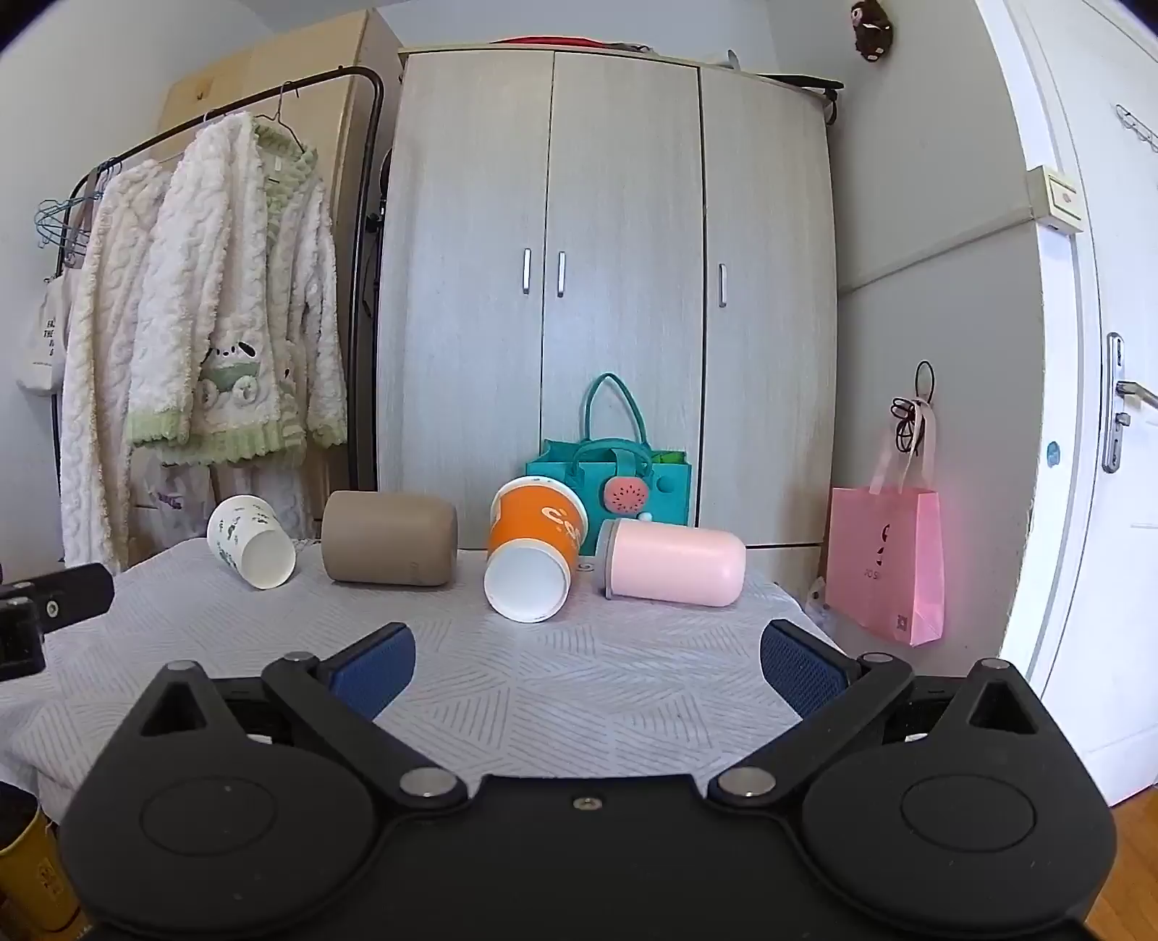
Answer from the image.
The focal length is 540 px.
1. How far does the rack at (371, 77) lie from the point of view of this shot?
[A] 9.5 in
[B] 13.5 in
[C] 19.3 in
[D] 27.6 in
[D]
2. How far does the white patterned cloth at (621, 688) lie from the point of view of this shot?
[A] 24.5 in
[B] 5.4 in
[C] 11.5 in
[C]
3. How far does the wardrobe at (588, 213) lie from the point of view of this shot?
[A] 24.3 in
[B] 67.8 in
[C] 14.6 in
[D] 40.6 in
[D]
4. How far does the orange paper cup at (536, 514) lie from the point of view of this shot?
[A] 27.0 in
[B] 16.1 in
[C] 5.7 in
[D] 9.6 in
[B]
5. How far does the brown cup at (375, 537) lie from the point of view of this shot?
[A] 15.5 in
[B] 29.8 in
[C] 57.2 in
[A]
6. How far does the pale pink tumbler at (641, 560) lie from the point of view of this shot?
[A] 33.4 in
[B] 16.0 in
[B]
